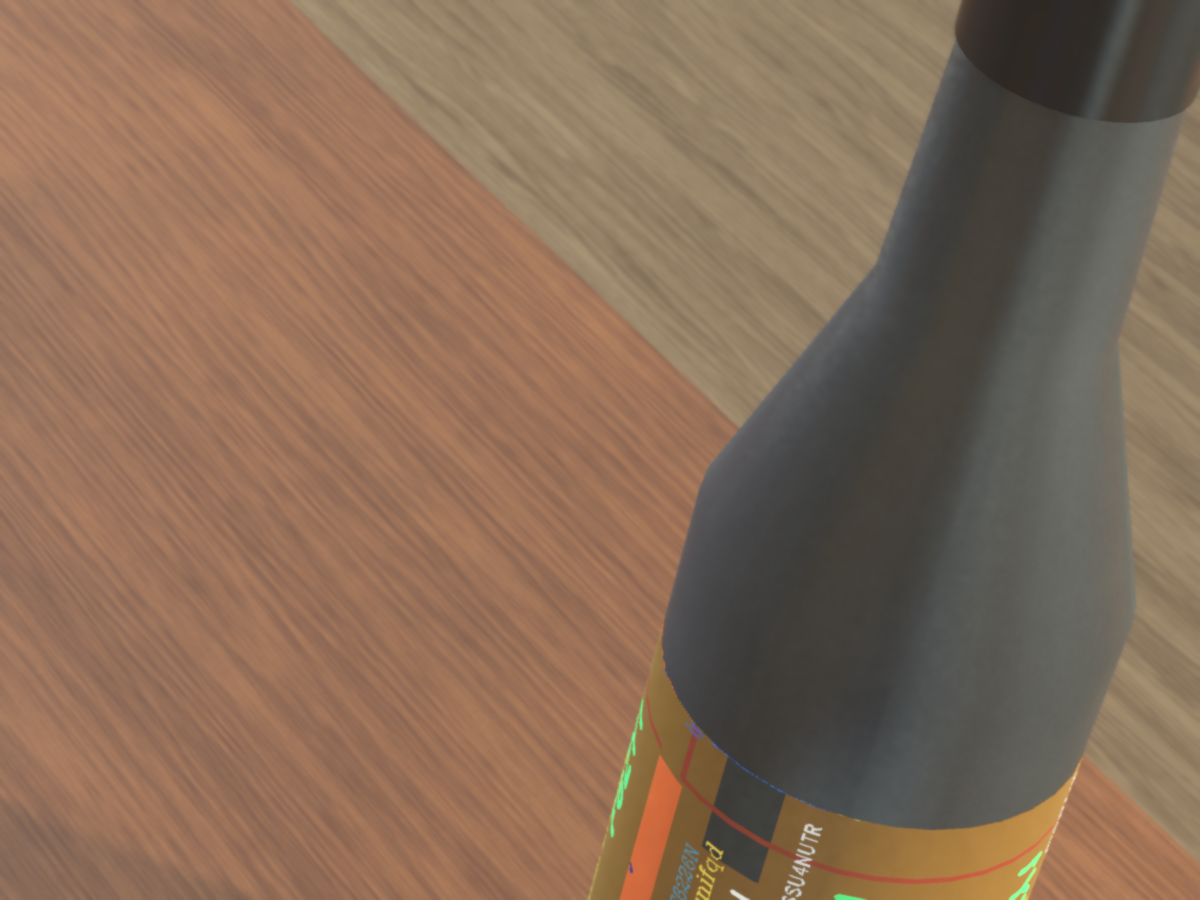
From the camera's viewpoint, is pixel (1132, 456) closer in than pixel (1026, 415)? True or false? False.
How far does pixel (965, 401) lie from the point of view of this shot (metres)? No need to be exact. 0.39
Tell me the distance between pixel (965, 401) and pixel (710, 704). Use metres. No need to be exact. 0.06
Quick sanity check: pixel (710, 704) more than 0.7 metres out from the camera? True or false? False.
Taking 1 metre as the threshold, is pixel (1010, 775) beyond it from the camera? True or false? False.
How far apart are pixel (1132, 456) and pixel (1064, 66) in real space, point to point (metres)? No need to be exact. 1.57
